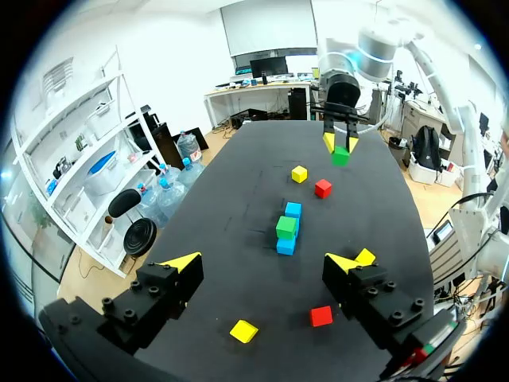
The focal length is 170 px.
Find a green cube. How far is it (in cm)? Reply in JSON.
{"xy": [287, 224], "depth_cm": 29.2}
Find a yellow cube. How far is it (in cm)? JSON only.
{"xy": [242, 330], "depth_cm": 19.3}
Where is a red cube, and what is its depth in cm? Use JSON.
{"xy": [320, 314], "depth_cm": 19.4}
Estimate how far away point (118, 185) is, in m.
1.025
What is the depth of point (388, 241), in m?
0.278
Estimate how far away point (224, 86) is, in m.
2.556
